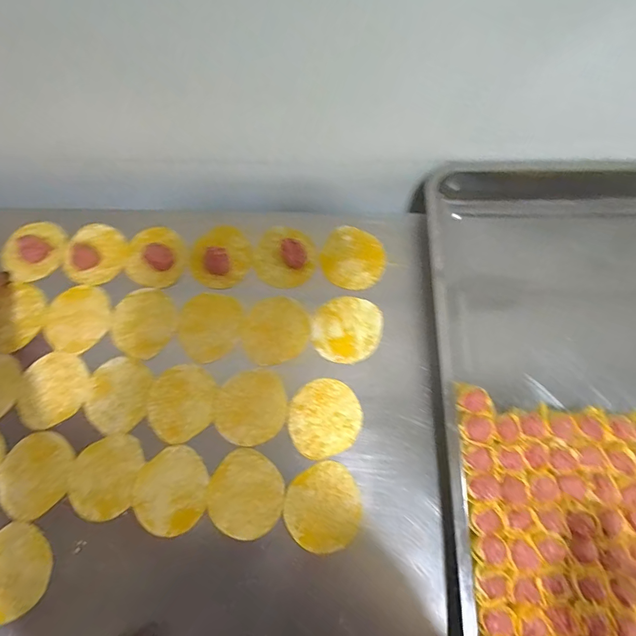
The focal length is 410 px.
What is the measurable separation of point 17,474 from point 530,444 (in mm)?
560

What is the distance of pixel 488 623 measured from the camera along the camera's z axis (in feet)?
1.232

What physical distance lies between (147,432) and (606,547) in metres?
0.490

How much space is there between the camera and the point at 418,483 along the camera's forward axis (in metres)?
0.446

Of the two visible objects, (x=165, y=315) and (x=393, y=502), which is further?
(x=165, y=315)

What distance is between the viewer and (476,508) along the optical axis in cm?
40.4

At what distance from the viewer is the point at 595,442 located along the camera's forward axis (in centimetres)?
42.7

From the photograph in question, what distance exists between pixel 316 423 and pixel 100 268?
1.122 ft

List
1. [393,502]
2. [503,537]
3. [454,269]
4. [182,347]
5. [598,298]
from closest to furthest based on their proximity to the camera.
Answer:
[503,537], [393,502], [182,347], [598,298], [454,269]

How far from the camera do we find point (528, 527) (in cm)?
39.9

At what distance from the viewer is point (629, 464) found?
1.364 ft

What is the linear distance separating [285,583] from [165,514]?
0.146 m

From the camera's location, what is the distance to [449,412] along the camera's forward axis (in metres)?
0.414

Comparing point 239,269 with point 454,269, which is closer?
point 239,269

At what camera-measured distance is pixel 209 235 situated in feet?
1.770

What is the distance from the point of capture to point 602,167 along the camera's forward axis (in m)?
0.485

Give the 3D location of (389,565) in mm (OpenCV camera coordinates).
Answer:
(75, 260, 425)

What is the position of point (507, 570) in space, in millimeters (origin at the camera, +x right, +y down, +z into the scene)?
(180, 241, 386)

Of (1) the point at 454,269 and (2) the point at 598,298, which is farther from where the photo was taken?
(1) the point at 454,269

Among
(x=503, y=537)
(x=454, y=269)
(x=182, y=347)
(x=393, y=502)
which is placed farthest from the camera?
(x=454, y=269)

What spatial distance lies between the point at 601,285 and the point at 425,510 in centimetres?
56.1

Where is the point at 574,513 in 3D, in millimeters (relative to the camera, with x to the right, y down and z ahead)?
(253, 194, 401)

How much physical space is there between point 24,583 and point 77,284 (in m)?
0.334
